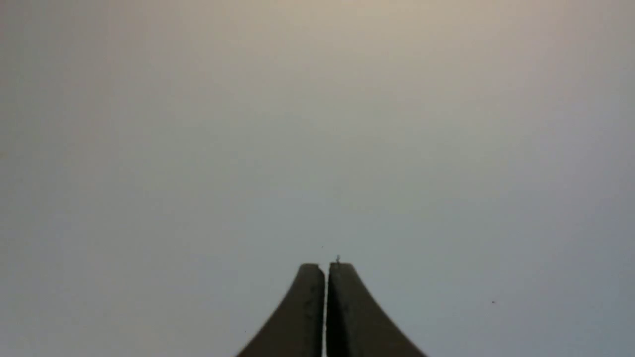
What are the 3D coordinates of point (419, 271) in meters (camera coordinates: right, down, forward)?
(0.133, 0.117, 0.600)

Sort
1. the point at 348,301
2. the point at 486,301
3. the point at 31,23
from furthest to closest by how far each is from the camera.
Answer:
the point at 486,301
the point at 31,23
the point at 348,301

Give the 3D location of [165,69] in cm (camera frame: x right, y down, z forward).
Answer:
(-18.9, -14.1, 55.2)

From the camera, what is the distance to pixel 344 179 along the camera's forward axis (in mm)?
585

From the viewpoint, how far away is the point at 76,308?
21.64 inches

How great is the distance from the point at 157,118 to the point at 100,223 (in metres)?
0.145

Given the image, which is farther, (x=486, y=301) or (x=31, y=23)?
(x=486, y=301)

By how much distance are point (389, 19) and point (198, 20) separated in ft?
0.798

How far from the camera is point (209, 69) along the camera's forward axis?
557mm

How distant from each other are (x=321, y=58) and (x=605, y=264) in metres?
0.482

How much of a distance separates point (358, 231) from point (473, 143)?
0.194 metres

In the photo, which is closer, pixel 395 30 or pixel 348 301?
pixel 348 301

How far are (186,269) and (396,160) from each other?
0.304 m

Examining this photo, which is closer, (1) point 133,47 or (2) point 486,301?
(1) point 133,47

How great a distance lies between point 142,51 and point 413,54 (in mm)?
342

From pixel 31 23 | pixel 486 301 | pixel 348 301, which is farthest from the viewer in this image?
pixel 486 301

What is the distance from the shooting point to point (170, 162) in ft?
1.823

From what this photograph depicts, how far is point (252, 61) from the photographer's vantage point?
0.563 m

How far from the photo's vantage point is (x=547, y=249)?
616 mm

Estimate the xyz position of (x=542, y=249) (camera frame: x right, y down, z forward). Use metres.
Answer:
(0.304, 0.089, 0.616)

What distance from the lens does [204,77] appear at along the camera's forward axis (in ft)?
1.826

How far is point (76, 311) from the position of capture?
21.65 inches

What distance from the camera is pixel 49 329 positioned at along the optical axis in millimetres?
547
